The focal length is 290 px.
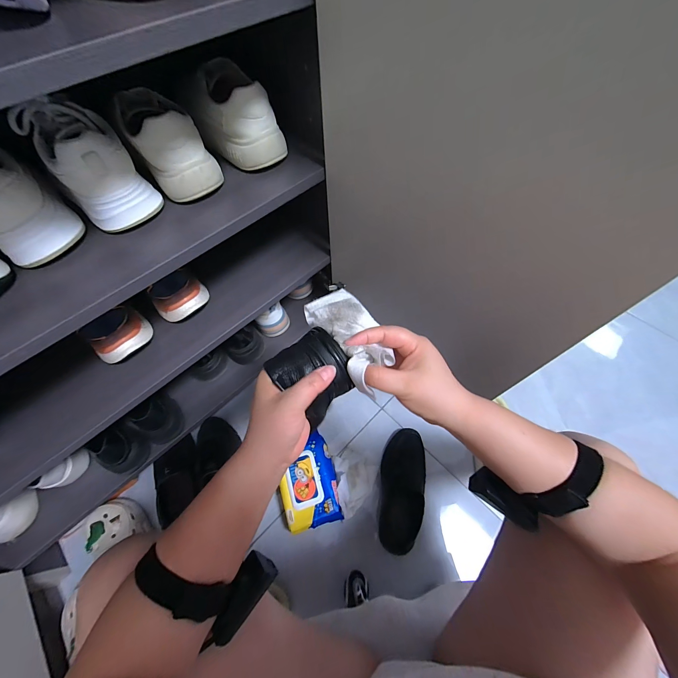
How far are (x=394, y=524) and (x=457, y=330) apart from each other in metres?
0.45

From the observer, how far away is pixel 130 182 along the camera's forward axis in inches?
14.29

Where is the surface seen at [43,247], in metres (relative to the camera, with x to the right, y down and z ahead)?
(-0.358, -0.110, 0.353)

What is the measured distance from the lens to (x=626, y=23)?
0.960 feet

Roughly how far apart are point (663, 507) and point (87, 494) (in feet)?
2.92

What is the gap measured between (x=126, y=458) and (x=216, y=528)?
0.46 m

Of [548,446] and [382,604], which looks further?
[382,604]

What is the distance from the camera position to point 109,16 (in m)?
0.26

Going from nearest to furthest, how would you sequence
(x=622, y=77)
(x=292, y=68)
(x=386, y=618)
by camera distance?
(x=622, y=77) < (x=292, y=68) < (x=386, y=618)

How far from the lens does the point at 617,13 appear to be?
0.30 metres

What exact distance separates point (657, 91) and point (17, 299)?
0.71m

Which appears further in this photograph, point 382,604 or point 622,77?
point 382,604

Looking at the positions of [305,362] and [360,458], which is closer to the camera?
[305,362]

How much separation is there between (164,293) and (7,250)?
0.639ft

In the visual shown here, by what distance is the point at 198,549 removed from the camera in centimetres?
24.4

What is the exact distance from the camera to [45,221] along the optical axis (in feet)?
1.15

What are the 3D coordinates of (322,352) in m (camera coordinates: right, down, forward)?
(-0.016, 0.014, 0.285)

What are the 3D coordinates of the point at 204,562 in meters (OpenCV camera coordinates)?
(-0.113, 0.188, 0.245)

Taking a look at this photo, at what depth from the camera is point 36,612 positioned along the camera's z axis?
52.7cm

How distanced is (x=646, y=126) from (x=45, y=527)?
107.7 centimetres

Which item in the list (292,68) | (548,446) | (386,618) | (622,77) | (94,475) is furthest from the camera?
(94,475)

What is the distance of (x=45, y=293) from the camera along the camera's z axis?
1.187 feet

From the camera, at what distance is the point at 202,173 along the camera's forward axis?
390 mm
